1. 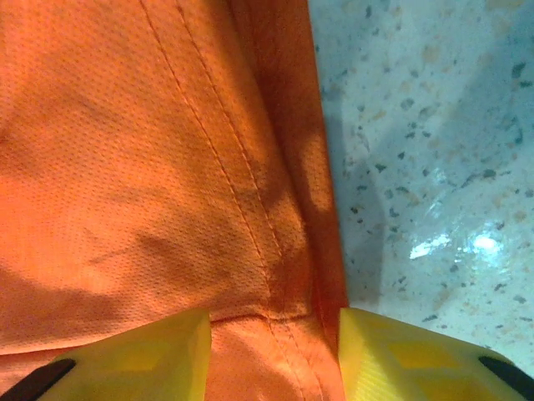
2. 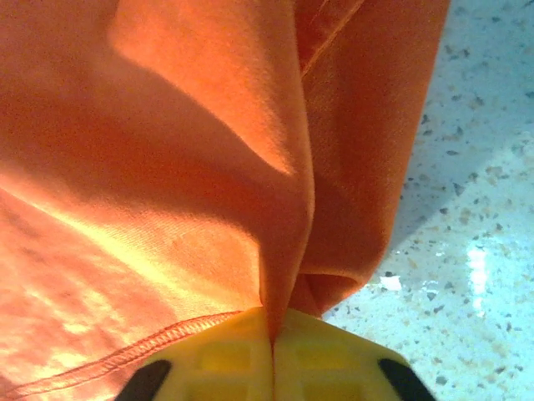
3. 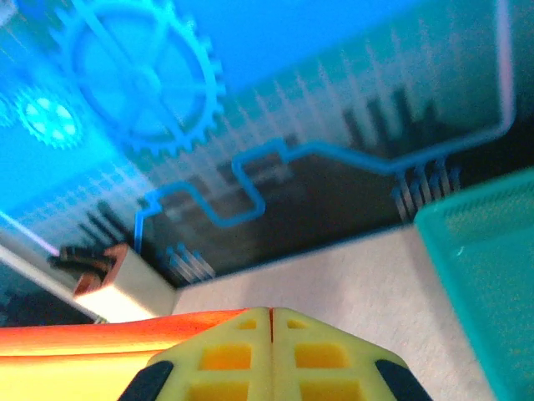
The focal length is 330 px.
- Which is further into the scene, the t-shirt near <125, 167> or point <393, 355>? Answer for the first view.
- the t-shirt near <125, 167>
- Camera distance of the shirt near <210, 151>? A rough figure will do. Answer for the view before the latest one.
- approximately 4 inches
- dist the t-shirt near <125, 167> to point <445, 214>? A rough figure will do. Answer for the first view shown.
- approximately 3 inches
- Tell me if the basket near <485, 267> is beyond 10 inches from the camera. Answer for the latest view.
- yes
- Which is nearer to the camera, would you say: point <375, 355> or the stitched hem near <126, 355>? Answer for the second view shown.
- point <375, 355>
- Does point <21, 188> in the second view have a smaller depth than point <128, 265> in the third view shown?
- yes
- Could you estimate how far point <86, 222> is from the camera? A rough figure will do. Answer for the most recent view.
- approximately 31 inches
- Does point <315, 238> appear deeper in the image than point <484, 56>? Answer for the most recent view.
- yes
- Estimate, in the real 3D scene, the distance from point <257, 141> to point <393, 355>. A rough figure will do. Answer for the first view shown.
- approximately 2 inches
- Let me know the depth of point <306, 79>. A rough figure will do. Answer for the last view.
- approximately 21 inches
